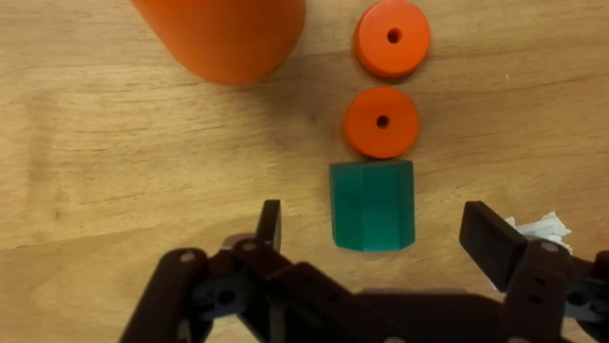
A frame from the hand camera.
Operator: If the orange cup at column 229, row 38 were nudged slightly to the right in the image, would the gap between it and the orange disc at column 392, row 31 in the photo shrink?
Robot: yes
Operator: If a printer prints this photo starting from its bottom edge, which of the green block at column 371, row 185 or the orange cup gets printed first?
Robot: the green block
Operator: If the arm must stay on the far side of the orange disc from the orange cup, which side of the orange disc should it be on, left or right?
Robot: right
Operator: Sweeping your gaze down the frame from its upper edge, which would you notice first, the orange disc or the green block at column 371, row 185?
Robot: the orange disc
